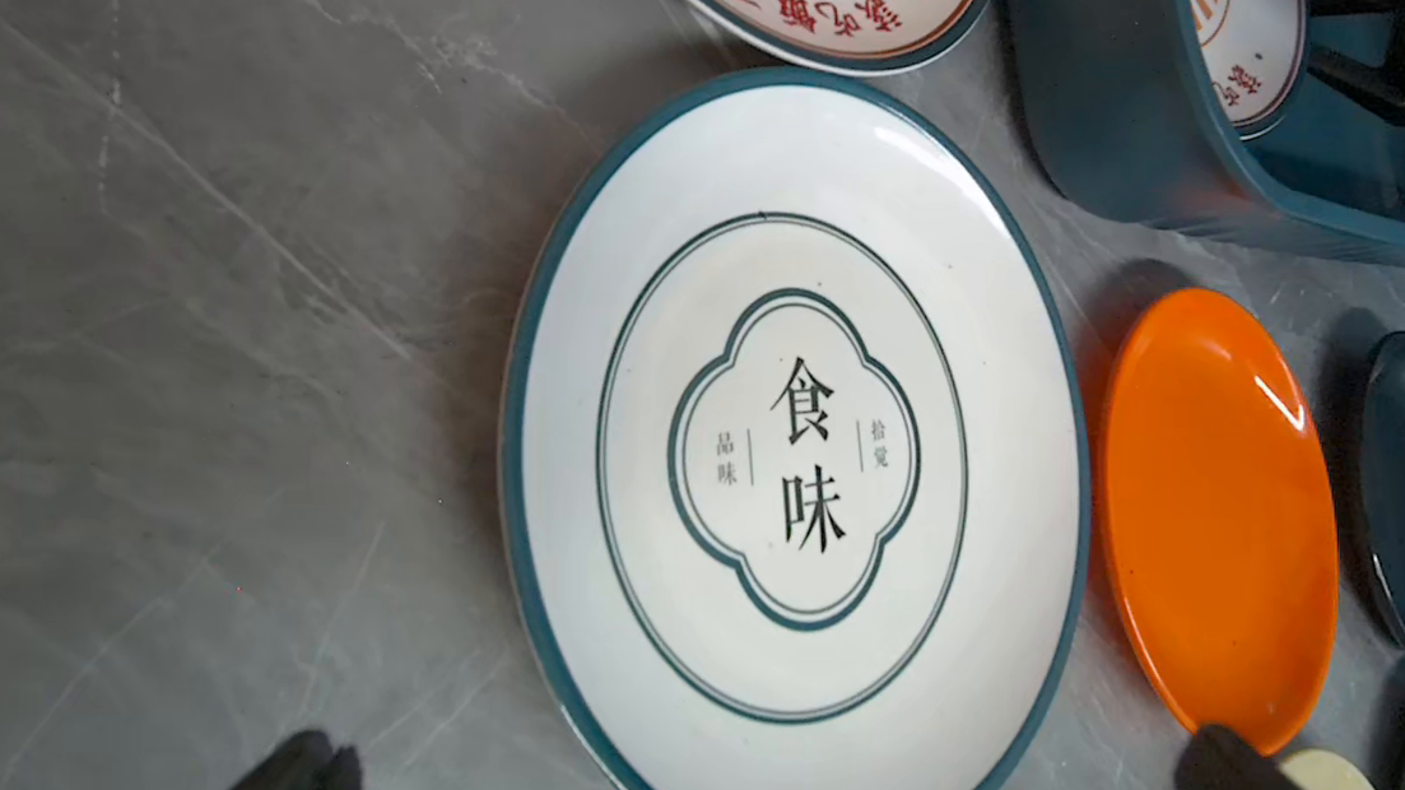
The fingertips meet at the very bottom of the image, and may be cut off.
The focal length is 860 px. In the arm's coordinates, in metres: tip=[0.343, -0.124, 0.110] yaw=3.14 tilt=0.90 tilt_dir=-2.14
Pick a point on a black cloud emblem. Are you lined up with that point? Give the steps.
Black cloud emblem: at (798, 466)
Where the gripper would land if lowered vertically: (479, 673)
Gap right in the picture ≈ 0.079 m
Gap up in the picture ≈ 0.041 m
Picture right, in the arm's axes = (cos(yaw), sin(yaw)) = (cos(3.14), sin(3.14)) = (-1.000, 0.002)
Picture up, in the arm's axes = (-sin(yaw), cos(yaw)) = (-0.002, -1.000)
Move = gap right × picture right + gap up × picture up = 0.079 × (-1.000, 0.002) + 0.041 × (-0.002, -1.000) = (-0.079, -0.041) m
New position = tip + move = (0.343, -0.124) + (-0.079, -0.041) = (0.264, -0.165) m
Distance to move = √((-0.079)² + (-0.041)²) = 0.089 m
Lined up (within 0.02 m)? 0.089 ≥ 0.02, so no
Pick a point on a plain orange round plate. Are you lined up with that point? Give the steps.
Plain orange round plate: at (1218, 505)
Where the gripper would land if lowered vertically: (479, 673)
Gap right in the picture ≈ 0.274 m
Gap up in the picture ≈ 0.033 m
Picture right, in the arm's axes = (cos(yaw), sin(yaw)) = (cos(3.14), sin(3.14)) = (-1.000, 0.002)
Picture up, in the arm's axes = (-sin(yaw), cos(yaw)) = (-0.002, -1.000)
Move = gap right × picture right + gap up × picture up = 0.274 × (-1.000, 0.002) + 0.033 × (-0.002, -1.000) = (-0.274, -0.032) m
New position = tip + move = (0.343, -0.124) + (-0.274, -0.032) = (0.069, -0.156) m
Distance to move = √((-0.274)² + (-0.032)²) = 0.276 m
Lined up (within 0.02 m)? 0.276 ≥ 0.02, so no
